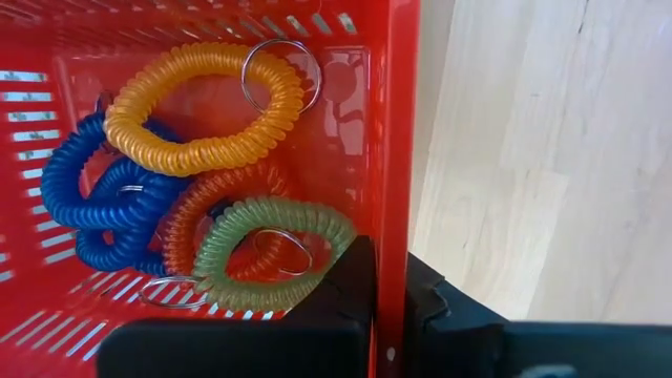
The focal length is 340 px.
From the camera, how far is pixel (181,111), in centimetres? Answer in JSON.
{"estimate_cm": 20.2}
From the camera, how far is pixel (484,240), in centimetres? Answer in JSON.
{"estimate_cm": 24.7}
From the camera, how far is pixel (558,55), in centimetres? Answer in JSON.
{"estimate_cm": 20.5}
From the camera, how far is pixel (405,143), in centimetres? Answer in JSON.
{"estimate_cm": 6.9}
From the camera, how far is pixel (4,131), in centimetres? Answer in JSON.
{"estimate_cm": 19.2}
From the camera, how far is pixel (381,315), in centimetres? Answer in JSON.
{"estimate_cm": 7.3}
